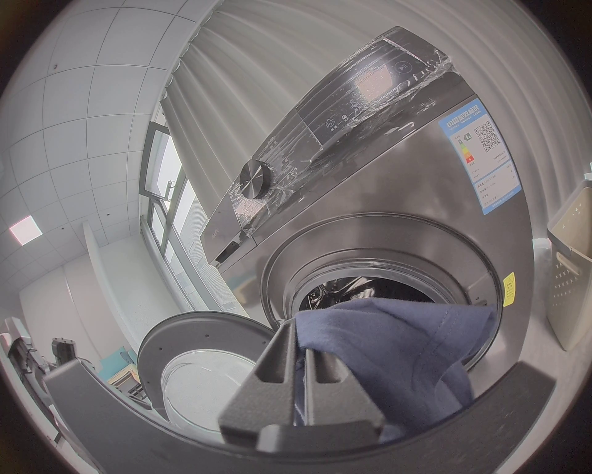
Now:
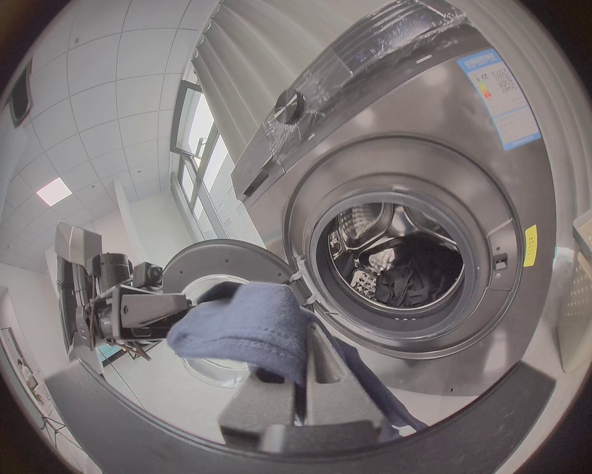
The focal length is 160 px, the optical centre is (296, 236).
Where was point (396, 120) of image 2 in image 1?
[370, 198]
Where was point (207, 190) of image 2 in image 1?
[177, 233]
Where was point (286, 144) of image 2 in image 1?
[255, 217]
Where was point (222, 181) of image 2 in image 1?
[192, 223]
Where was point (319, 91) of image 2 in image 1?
[286, 165]
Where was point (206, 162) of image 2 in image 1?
[175, 205]
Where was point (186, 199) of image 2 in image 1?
[157, 242]
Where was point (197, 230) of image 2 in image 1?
[169, 273]
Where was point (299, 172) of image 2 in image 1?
[271, 246]
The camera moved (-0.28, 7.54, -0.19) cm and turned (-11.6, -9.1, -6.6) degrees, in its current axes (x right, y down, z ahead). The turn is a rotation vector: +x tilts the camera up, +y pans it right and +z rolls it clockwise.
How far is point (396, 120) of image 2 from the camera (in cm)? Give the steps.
Same point in image 1: (370, 198)
Lens distortion: too large to triangulate
Depth by eye ~ 14.7 cm
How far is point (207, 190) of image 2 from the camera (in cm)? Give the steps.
Same point in image 1: (177, 233)
Lens distortion: too large to triangulate
Depth by eye ~ 251.8 cm
